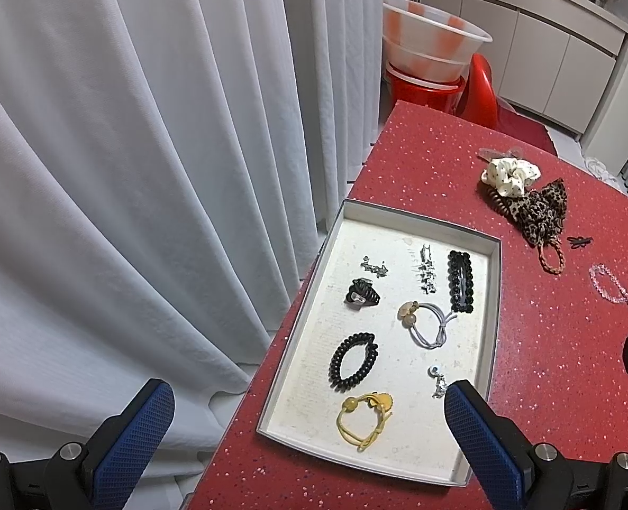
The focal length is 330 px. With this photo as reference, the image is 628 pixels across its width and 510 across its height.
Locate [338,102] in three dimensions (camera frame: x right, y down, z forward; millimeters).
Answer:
(62, -380, 741)

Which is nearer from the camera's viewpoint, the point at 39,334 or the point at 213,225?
the point at 39,334

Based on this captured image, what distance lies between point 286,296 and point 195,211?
1.273 ft

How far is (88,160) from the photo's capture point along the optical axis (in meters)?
0.247

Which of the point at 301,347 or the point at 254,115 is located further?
the point at 254,115

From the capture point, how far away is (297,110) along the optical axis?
546 millimetres

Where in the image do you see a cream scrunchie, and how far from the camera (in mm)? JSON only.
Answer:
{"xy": [510, 176], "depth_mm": 403}

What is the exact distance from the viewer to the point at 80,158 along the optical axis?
238 millimetres

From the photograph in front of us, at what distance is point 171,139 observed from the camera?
0.312 metres

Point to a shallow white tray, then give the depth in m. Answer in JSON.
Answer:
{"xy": [496, 297], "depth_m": 0.320}

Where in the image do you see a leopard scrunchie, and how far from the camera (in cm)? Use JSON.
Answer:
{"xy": [541, 213], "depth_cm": 37.6}

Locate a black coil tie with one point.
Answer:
(352, 362)

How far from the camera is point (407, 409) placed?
28.8 cm

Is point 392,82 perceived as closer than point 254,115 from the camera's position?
No

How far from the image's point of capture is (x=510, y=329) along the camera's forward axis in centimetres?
32.6

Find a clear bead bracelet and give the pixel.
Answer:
(612, 285)

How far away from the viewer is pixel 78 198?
0.857 ft

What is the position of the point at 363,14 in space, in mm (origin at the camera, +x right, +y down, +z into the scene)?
(134, -648, 688)

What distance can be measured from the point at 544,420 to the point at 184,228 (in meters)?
0.491

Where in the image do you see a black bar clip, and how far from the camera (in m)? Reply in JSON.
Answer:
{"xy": [460, 281], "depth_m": 0.354}

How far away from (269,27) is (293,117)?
18.6 cm

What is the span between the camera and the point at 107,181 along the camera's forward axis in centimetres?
27.9

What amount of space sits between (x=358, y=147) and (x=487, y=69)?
0.499 m
